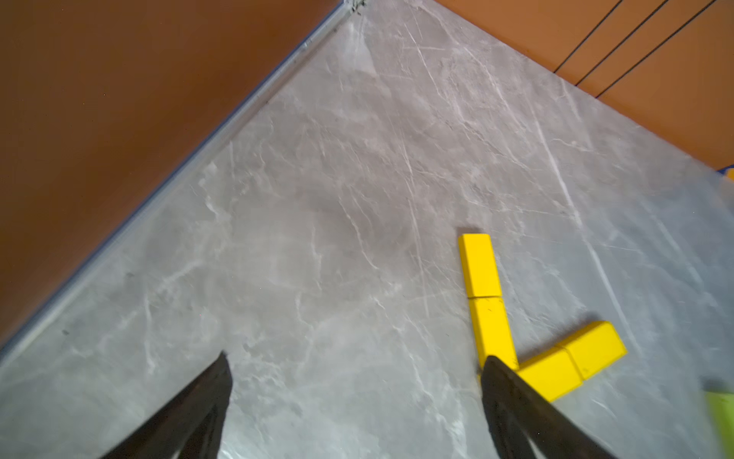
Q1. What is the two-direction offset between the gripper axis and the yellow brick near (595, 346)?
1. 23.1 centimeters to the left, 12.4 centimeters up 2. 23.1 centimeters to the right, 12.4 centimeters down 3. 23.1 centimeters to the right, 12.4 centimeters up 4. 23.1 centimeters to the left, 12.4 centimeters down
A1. 2

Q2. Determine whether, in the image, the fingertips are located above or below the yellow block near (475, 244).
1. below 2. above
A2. 1

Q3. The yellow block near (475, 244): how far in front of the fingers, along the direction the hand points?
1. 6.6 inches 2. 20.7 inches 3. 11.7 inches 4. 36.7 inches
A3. 1

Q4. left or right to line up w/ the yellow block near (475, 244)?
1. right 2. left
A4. 1

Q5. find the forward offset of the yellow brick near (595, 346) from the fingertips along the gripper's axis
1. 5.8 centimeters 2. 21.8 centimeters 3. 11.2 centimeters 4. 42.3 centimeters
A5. 3

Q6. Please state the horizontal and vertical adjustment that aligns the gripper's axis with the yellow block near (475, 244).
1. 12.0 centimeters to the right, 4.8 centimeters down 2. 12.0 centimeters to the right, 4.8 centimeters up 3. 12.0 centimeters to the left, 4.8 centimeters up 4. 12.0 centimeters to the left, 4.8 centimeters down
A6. 1

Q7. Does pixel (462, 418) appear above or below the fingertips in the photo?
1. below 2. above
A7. 1

